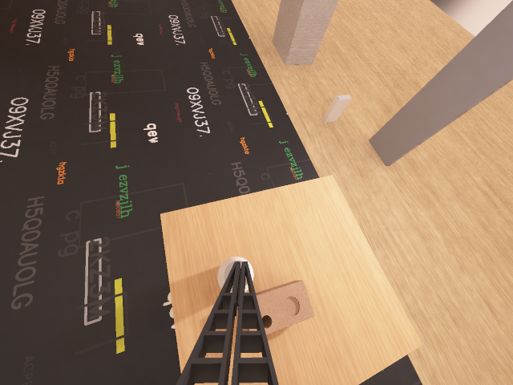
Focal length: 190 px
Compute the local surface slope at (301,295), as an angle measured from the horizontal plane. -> 1 degree
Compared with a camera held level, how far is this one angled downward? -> 63 degrees
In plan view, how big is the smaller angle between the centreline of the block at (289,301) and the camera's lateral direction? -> 15 degrees
